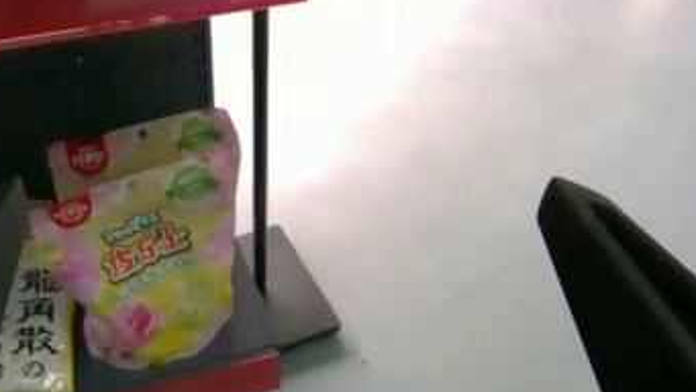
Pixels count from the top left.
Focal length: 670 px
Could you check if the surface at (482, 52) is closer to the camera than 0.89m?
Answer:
no
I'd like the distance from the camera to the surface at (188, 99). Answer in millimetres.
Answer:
792mm, roughly.
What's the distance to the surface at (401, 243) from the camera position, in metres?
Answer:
Its depth is about 1.617m.
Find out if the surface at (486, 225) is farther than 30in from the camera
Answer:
yes
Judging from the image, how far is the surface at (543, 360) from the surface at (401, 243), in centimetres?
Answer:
Looks like 39.0cm.
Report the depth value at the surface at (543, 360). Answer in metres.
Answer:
Its depth is about 1.466m.
